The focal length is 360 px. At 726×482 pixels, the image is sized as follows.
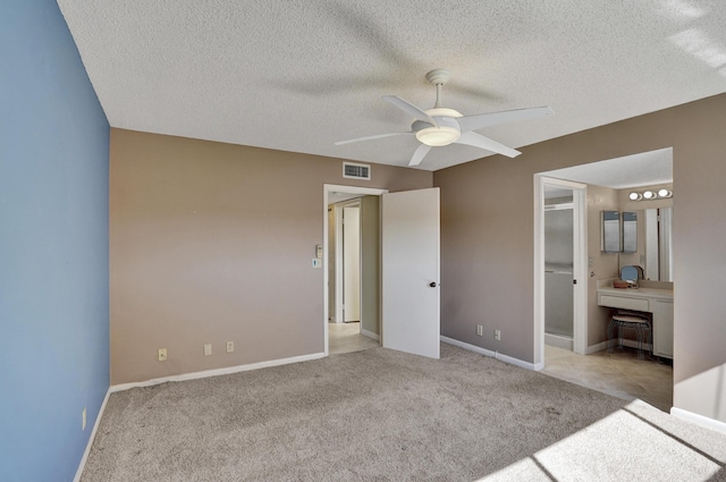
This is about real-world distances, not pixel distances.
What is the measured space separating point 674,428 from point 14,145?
164 inches

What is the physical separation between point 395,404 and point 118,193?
3183 mm

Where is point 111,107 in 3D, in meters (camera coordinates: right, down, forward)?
(-2.03, -1.08, 2.90)

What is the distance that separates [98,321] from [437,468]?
2.71 meters

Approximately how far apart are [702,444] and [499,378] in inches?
60.3

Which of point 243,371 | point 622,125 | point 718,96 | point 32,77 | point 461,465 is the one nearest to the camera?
point 32,77

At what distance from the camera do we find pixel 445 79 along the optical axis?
7.75ft

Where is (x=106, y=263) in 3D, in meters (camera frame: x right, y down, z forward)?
(-2.28, 0.20, 3.18)

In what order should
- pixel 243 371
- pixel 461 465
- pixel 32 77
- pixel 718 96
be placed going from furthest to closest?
pixel 243 371, pixel 718 96, pixel 461 465, pixel 32 77

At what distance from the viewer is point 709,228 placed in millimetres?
2695

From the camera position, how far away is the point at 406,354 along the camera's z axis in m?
4.51

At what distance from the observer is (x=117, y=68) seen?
230 cm

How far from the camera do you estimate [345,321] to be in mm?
6355

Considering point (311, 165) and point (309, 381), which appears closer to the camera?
point (309, 381)

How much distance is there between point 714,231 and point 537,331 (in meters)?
1.82

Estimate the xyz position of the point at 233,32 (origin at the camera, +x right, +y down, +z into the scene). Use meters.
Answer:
(-0.70, -1.12, 1.93)

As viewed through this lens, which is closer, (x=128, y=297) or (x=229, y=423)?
(x=229, y=423)

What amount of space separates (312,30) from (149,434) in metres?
2.88

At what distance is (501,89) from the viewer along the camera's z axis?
8.50 ft

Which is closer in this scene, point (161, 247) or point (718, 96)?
point (718, 96)

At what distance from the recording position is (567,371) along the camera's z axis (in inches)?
155

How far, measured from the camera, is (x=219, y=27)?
189 centimetres

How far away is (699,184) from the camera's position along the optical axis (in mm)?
2744
